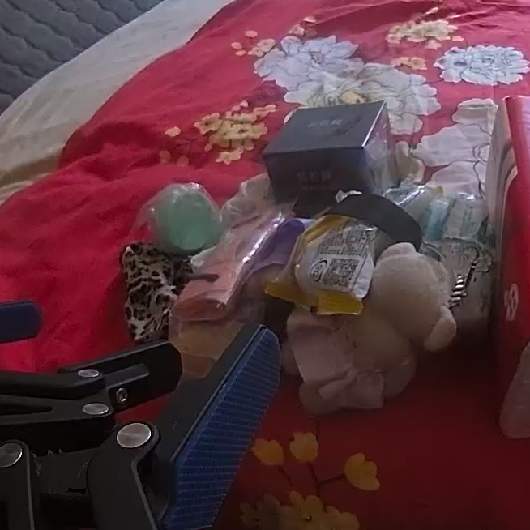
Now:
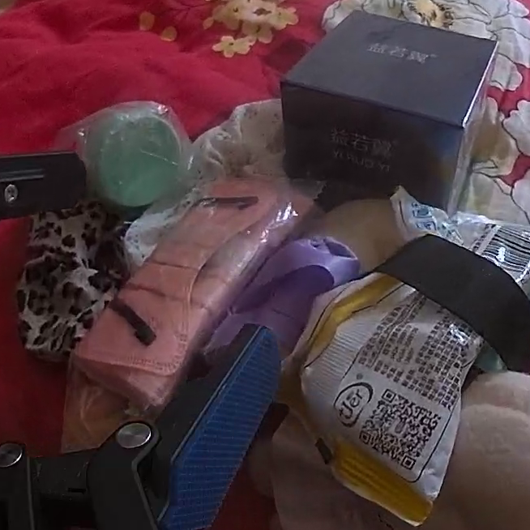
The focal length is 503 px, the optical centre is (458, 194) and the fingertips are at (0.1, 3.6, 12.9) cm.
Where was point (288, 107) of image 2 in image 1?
[271, 173]
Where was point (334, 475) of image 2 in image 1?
[319, 319]
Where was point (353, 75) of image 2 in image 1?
[301, 140]
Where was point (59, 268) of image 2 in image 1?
[151, 289]
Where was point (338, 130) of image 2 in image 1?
[300, 172]
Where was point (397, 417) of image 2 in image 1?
[339, 267]
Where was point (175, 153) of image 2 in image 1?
[211, 212]
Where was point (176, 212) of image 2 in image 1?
[217, 242]
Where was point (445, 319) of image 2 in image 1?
[357, 223]
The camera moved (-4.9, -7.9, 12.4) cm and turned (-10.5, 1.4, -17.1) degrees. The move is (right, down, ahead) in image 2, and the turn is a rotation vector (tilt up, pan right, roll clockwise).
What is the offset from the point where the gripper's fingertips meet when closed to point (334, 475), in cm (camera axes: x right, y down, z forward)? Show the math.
In image 1: (319, 319)
Lens distortion: too large to triangulate
Depth by eye ≈ 11.1 cm
Right of the camera ≈ -3.2 cm
Down from the camera ≈ 7.2 cm
From the fingertips = (right, down, depth) - fingertips = (-3.2, 7.2, 11.1) - (0.1, 3.6, 12.9) = (-3.3, 3.6, -1.8) cm
Would the fingertips close on that exact spot? no
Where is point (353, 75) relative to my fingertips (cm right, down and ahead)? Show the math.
In image 1: (301, 140)
Lens distortion: small
Corrected for the turn = (301, 140) rotated by (10.5, -1.4, 17.1) degrees = (318, -5)
Parallax in y = -5 - 75 = -80 px
Pixels from centre = -5 - 194 = -199 px
Depth = (focal length · move down - pixels from centre · move ahead) / parallax = (503 · (-7.9) - (-199) · 12.4) / (-80) = (-3973.7 - (-2467.6)) / (-80) = -1506.1 / (-80) = 18.8 cm
Right of the camera ≈ -4.0 cm
Down from the camera ≈ -4.6 cm
From the fingertips = (right, down, depth) - fingertips = (-4.0, -4.6, 18.8) - (0.1, 3.6, 12.9) = (-4.1, -8.2, 5.9) cm
Would the fingertips close on that exact spot? no
